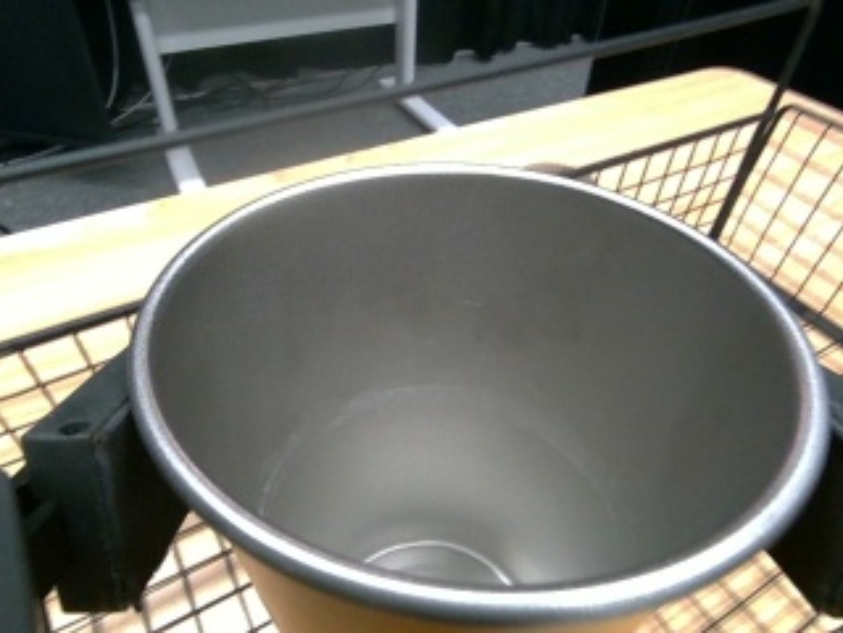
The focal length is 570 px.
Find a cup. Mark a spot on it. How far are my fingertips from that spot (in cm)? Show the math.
Where the fingertips would meet: pixel (438, 355), depth ≈ 11.4 cm
Cup: pixel (478, 396), depth ≈ 12.1 cm
Forward = object depth − fingertip depth = 12.1 − 11.4 = 0.7 cm
Right of the fingertips ≈ 0.9 cm
Down from the fingertips ≈ 0.9 cm
Straight-line distance = √(forward² + right² + down²) = √(0.7² + 0.9² + 0.9²) = 1.5 cm
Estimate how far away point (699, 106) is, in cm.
41.5
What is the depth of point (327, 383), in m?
0.112
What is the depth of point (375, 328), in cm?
11.0
